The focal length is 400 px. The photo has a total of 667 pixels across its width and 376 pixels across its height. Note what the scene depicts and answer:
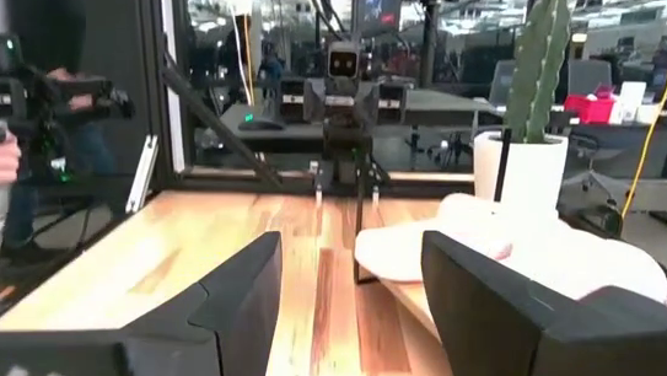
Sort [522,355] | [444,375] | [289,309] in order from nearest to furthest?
[522,355] → [444,375] → [289,309]

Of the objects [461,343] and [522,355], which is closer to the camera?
[522,355]

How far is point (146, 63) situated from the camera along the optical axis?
27.44 inches

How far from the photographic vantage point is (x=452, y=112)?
1.085 meters

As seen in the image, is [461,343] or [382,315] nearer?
[461,343]

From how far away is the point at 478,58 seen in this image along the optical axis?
12.089 feet

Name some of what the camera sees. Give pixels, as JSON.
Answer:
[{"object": "pink slide", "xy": [472, 242]}]

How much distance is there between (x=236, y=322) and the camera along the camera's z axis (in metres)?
0.063

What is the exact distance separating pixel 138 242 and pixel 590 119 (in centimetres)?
255.2

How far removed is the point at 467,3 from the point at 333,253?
3678 millimetres

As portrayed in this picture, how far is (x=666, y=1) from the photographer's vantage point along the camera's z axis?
3.552m

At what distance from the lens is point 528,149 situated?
1.950 feet

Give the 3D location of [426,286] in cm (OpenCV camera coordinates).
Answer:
(2.4, 2.5, 10.2)

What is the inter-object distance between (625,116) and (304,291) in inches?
104.94

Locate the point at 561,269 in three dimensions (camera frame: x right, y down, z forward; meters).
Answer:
(0.206, 0.074, 0.367)

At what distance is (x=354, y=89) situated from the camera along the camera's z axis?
23.13 inches

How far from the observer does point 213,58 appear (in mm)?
3560

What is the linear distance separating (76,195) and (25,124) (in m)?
0.161
